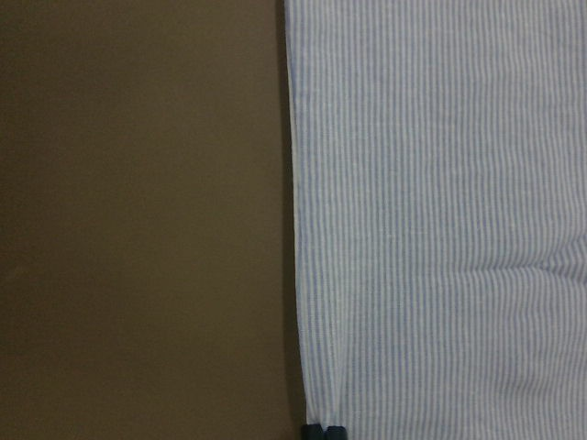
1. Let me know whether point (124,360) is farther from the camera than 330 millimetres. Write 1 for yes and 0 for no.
0
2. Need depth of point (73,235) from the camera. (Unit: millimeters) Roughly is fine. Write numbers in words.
one hundred forty-two millimetres
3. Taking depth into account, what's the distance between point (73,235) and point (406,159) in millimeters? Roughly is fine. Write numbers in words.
one hundred twenty millimetres
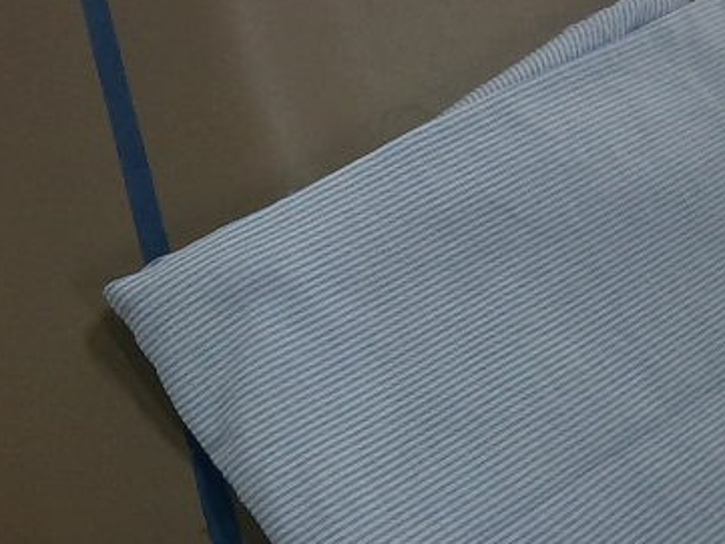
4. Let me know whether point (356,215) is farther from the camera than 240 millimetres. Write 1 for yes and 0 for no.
1
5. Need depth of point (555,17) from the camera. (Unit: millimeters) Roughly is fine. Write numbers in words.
four hundred eight millimetres
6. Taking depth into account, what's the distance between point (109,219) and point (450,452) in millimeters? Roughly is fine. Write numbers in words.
one hundred forty-six millimetres
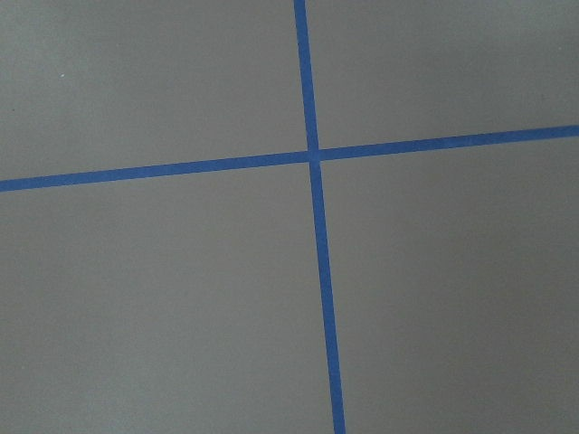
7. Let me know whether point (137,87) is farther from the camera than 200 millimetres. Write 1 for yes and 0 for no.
1
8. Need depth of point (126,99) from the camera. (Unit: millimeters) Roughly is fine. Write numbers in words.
three hundred seventy-seven millimetres
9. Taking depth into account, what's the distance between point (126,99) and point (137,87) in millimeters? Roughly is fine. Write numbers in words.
fifteen millimetres
